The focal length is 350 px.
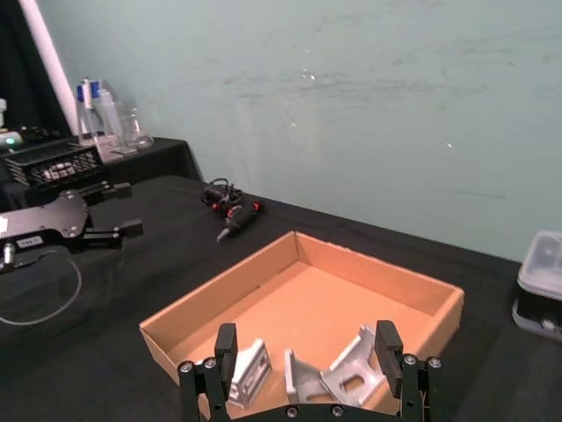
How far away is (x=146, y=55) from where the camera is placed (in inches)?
53.01

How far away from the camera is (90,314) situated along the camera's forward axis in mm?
401

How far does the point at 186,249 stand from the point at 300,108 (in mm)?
515

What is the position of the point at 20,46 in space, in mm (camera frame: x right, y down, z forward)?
(-1626, -1037, 2148)

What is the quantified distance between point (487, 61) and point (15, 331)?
0.753 meters

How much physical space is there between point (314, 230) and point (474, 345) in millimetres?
260

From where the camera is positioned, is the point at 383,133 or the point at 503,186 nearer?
the point at 503,186

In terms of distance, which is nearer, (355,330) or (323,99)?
(355,330)

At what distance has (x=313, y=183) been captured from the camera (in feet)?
3.113

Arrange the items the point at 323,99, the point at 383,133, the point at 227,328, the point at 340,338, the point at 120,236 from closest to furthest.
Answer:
1. the point at 227,328
2. the point at 340,338
3. the point at 120,236
4. the point at 383,133
5. the point at 323,99

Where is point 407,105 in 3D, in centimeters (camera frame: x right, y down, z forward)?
(24.6, -20.8, 67.0)

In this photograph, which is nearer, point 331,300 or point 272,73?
point 331,300

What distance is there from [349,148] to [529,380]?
24.63 inches

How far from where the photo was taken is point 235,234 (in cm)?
53.1

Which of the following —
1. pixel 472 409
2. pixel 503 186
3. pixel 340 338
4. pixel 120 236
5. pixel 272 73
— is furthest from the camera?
pixel 272 73

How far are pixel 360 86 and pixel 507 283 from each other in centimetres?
51.4

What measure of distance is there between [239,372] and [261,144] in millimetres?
860

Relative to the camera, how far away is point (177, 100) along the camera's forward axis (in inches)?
51.49

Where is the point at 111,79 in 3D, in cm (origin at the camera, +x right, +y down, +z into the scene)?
(-83.9, -65.6, 170.2)

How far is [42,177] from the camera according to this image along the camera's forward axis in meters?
1.030

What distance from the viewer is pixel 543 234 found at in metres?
0.322

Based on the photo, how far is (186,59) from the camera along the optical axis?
3.792 ft

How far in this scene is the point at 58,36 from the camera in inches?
80.16
